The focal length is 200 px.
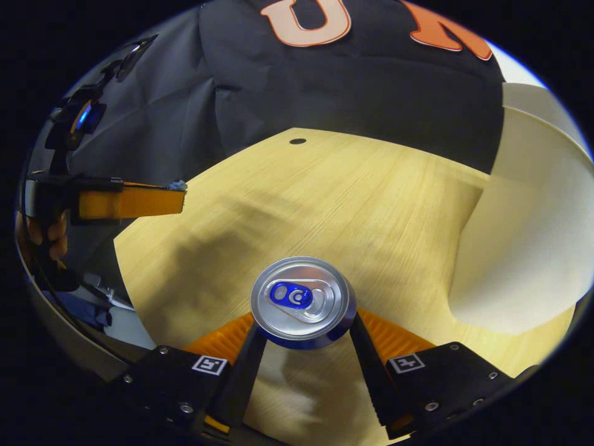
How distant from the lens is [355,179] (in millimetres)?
419

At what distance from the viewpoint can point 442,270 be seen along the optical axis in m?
0.239

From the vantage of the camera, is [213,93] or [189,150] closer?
[213,93]

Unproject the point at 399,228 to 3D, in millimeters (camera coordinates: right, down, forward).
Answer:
(175, 11, 308)

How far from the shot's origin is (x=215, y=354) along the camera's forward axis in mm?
74

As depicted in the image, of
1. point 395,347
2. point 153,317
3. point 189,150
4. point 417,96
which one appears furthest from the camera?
point 189,150

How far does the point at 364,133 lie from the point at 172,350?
74.5 cm

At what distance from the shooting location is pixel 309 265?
11.9 centimetres

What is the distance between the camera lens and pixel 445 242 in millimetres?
275

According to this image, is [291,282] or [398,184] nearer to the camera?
[291,282]

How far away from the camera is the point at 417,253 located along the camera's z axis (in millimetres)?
269

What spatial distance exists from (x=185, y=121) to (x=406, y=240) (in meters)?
0.943

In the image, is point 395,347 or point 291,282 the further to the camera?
point 291,282

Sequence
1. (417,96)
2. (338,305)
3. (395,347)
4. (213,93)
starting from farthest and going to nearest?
(213,93) → (417,96) → (338,305) → (395,347)

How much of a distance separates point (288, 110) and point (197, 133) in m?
0.422

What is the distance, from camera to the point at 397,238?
0.293m

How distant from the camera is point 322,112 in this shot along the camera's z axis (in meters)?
0.602

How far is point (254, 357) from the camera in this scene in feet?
0.284

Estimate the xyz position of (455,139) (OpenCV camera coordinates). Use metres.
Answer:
(0.468, -0.289, 0.396)

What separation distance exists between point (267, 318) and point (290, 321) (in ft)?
0.044

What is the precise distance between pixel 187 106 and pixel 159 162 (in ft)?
1.086

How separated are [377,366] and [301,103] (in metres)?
0.770

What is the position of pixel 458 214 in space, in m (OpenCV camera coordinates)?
(0.343, -0.023, 0.318)
